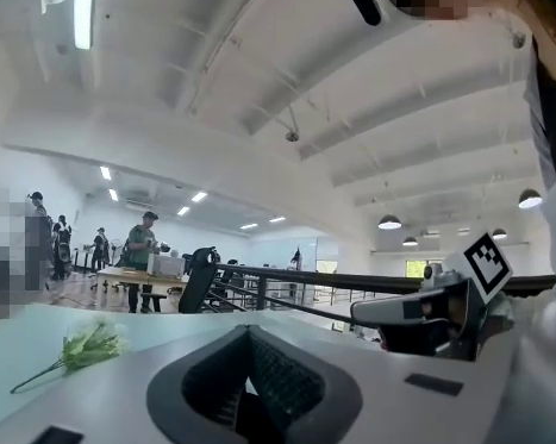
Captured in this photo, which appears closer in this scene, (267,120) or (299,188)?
(267,120)

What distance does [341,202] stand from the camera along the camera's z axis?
17.825 ft

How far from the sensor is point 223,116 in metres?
2.963

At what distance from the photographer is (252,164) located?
133.28 inches

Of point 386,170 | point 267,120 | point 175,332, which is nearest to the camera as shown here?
point 175,332

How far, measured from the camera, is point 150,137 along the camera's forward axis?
2138 mm

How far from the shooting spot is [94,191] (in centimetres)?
385.8

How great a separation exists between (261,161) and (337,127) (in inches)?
63.26

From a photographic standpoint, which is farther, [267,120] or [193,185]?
[267,120]

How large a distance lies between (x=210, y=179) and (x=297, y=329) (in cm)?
258.5

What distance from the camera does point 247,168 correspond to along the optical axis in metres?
3.262

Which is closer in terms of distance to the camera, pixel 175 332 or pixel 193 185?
pixel 175 332

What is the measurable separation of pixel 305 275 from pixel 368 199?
5.129m

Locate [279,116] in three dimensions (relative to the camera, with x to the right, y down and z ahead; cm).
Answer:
(7.2, -191.5, 306.5)

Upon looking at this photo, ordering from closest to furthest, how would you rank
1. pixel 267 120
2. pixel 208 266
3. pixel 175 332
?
pixel 175 332
pixel 208 266
pixel 267 120

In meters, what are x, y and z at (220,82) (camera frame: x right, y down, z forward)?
(-0.775, -2.160, 2.312)

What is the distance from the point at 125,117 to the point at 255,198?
8.285ft

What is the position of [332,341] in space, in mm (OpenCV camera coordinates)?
(226, 447, 605)

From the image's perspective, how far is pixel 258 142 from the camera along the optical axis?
3.506 m

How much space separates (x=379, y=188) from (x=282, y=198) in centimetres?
309.4

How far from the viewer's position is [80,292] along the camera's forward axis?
2.057 meters

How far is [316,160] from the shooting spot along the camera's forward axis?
14.350ft

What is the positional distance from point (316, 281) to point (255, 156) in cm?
301.9
